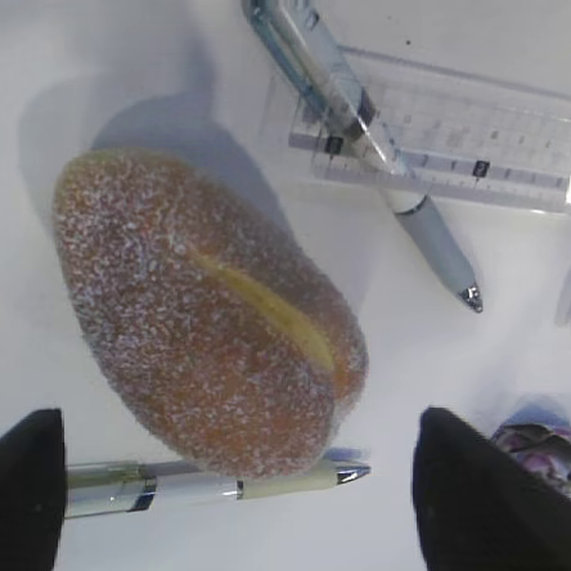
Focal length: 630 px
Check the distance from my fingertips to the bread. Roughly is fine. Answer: Approximately 31 mm.
